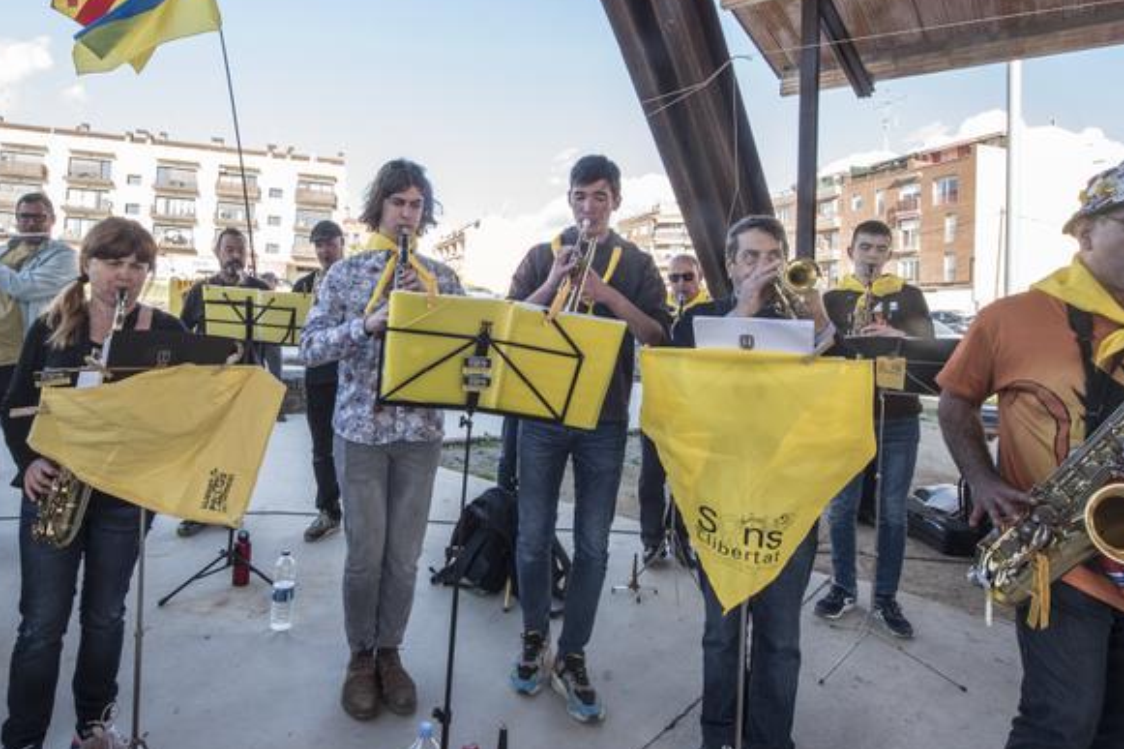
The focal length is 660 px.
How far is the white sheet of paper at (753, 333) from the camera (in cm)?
208.2
